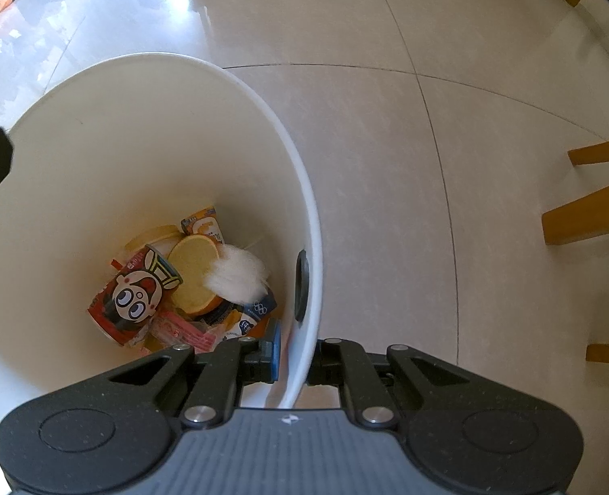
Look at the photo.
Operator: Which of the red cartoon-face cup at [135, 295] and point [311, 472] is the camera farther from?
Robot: The red cartoon-face cup at [135, 295] is the more distant one.
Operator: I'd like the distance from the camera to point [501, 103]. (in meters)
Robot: That's 0.430 m.
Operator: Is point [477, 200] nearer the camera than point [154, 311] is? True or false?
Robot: false
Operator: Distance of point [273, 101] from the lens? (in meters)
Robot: It's about 0.394 m away.
